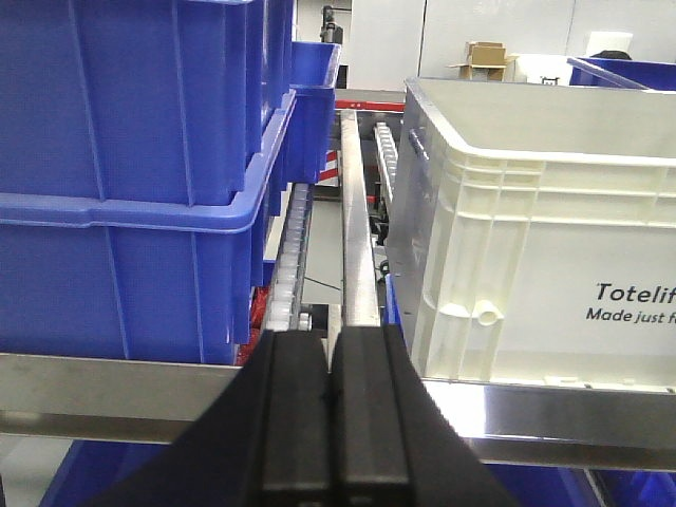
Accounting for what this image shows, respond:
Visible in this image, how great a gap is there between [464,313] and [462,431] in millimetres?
115

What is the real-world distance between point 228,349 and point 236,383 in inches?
14.95

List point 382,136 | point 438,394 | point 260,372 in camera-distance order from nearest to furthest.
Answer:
1. point 260,372
2. point 438,394
3. point 382,136

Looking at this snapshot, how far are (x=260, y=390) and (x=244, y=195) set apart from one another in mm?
331

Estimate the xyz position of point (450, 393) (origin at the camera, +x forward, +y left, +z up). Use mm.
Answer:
(443, -107, -137)

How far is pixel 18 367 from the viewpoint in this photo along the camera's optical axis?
17.92 inches

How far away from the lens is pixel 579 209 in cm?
37.7

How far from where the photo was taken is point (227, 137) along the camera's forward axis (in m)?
0.39

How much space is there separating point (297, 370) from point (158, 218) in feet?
1.02

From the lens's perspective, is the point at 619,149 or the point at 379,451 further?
the point at 619,149

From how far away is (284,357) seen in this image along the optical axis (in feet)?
0.34

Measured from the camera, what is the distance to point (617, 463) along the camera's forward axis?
466 mm

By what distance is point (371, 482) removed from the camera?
0.07 meters

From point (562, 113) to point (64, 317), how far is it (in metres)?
0.57

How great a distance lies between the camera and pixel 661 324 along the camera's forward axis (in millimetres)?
425

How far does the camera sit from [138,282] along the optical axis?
1.392 ft

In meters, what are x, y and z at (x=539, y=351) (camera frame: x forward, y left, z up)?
(0.439, -0.180, -0.100)

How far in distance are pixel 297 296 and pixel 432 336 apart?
0.18 meters

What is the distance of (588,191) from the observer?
0.36 meters

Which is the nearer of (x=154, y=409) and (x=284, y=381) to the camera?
(x=284, y=381)

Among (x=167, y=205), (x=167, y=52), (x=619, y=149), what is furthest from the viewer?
(x=619, y=149)

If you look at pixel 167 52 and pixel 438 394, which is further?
pixel 438 394

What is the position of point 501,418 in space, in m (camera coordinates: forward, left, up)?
(0.449, -0.152, -0.159)
